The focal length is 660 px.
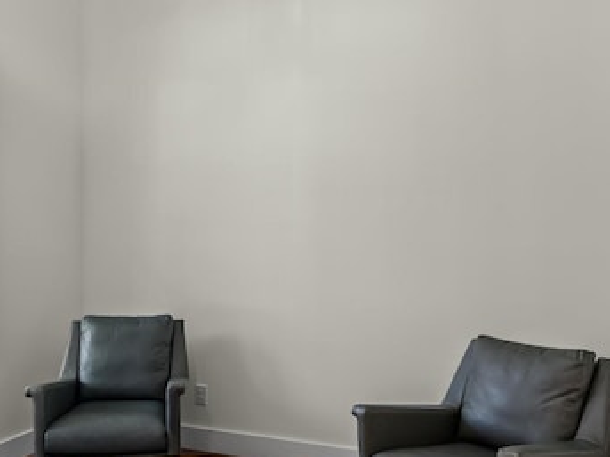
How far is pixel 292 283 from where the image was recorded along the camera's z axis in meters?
3.79

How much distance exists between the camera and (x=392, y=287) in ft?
11.8

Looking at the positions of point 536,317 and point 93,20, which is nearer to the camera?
point 536,317

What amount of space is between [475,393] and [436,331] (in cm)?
60

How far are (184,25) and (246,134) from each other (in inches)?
31.9

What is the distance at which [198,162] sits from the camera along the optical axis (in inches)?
157

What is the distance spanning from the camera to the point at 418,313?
11.6 feet

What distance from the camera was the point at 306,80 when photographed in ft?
12.3

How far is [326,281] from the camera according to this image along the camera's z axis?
12.2 feet

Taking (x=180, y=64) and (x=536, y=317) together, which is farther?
(x=180, y=64)

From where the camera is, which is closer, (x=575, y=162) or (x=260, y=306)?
(x=575, y=162)

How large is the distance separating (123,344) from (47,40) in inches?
77.2

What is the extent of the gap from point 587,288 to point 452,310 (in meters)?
0.63

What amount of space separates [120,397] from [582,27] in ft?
9.73

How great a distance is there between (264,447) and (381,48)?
91.9 inches

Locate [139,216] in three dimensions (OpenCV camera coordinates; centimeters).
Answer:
(-105, -8, 414)

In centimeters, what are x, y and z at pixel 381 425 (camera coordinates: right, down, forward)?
(31, 81, 276)

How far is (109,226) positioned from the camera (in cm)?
421

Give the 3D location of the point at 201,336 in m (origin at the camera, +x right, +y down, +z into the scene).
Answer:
(-0.63, 0.66, 3.99)

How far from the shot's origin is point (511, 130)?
3.38 m

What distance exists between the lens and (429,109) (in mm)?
3518
